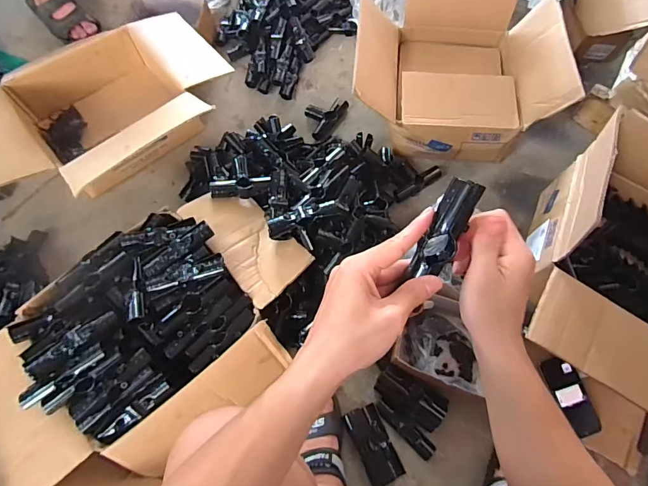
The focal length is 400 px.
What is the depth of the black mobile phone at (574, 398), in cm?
77.9
